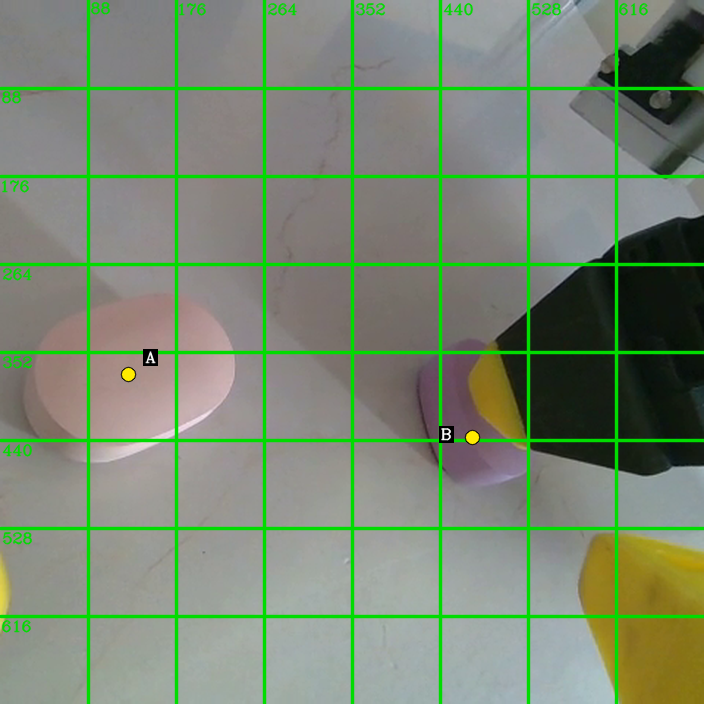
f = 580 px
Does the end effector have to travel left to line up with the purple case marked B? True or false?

False

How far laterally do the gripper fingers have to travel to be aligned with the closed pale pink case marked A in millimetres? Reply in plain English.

I'd say 43 mm left.

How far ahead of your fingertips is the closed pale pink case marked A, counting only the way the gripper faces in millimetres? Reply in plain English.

66 mm in the pointing direction.

